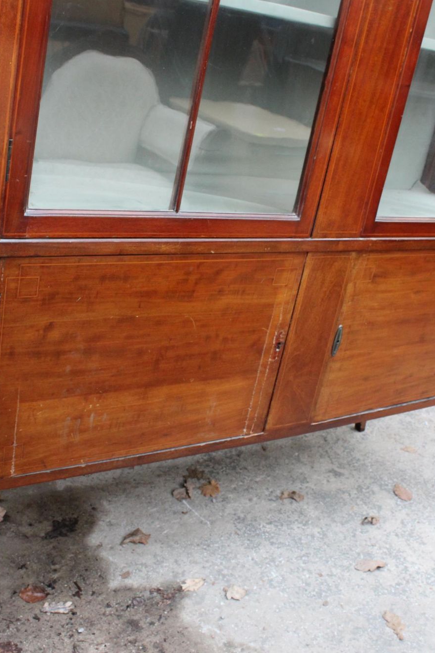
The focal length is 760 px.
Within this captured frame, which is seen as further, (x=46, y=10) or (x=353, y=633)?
(x=353, y=633)

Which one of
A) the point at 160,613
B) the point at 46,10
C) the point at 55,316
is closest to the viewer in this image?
the point at 46,10

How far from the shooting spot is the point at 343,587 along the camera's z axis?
7.72ft

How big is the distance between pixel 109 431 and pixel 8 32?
0.96m

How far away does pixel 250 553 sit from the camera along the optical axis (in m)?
2.42

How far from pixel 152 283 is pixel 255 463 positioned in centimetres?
135

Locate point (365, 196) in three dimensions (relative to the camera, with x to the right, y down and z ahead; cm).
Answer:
(40, -35, 206)

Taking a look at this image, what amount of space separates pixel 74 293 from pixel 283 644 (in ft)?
3.77

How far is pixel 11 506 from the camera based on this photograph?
2.40 metres

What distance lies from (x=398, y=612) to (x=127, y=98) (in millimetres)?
1675

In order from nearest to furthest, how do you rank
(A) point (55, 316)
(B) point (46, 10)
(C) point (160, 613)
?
(B) point (46, 10), (A) point (55, 316), (C) point (160, 613)

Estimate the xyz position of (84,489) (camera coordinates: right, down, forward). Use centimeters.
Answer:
(-45, 55, 256)

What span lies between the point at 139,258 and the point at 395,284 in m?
0.89

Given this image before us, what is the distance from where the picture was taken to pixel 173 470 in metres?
2.79

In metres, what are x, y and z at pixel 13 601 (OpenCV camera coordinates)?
(-0.55, 0.74, 2.04)

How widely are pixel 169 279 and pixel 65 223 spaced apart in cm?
31

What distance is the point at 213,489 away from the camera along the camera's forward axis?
2.71m

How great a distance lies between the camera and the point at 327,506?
2754 millimetres

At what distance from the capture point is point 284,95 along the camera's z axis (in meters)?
1.86

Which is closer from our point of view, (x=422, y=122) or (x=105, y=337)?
(x=105, y=337)

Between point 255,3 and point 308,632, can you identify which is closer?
point 255,3

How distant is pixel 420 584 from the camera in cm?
244

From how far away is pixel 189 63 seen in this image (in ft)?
5.51
